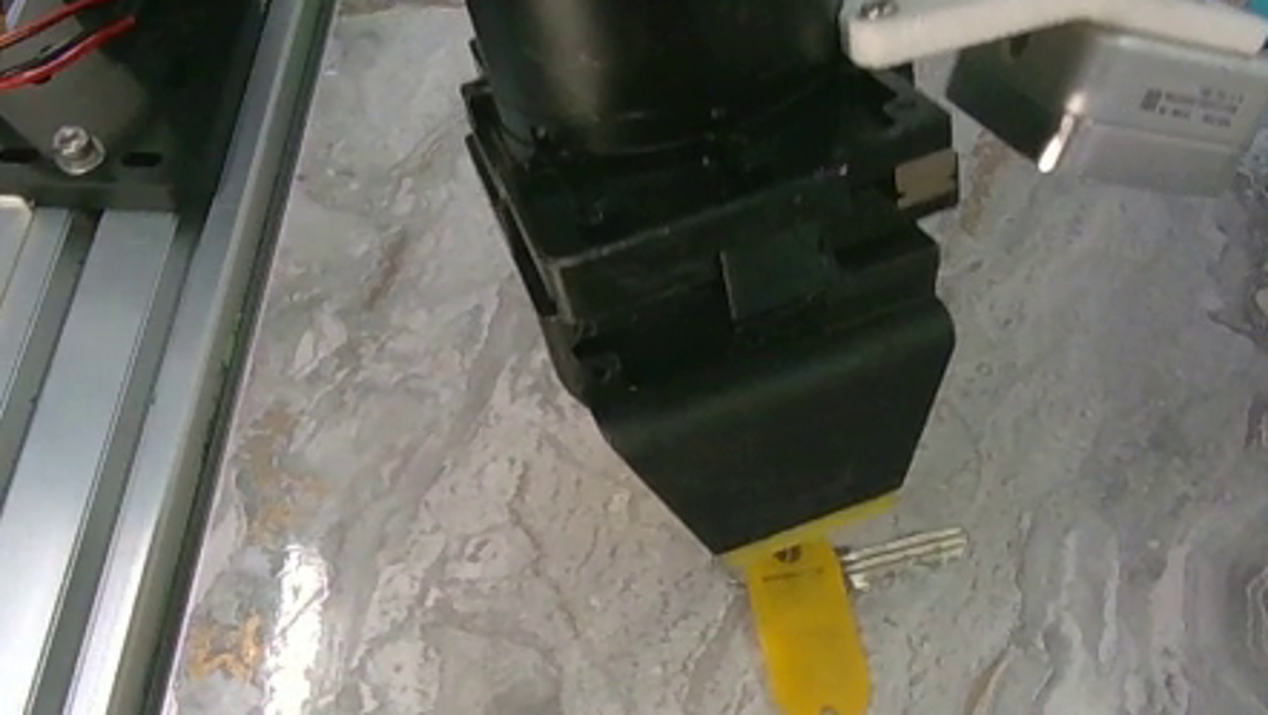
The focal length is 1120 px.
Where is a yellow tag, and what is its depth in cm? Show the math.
Position in the image: (819, 676)
Endpoints: (763, 651), (855, 628)
Apparent span = sqrt((855 - 763)**2 + (651 - 628)**2) = 95 px
True span ~ 2.2 cm
Depth = focal length * true span / apparent span = 1120 * 2.2 / 95 = 25.9 cm
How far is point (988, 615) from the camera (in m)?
0.257
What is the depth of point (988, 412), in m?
0.282
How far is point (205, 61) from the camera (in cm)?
32.3
